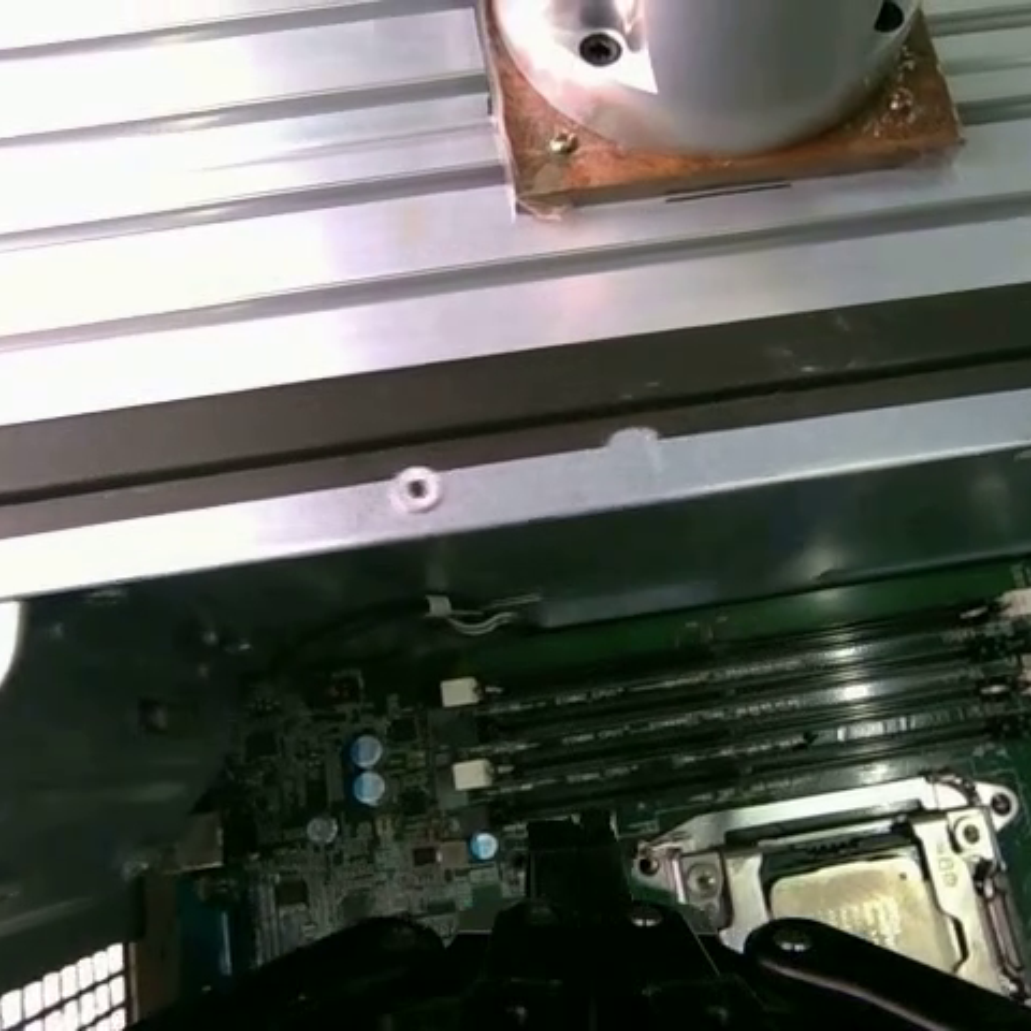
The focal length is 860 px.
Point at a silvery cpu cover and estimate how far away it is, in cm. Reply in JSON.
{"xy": [819, 825], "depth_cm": 21.8}
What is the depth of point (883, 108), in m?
0.29
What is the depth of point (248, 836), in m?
0.22
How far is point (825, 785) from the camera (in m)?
0.22
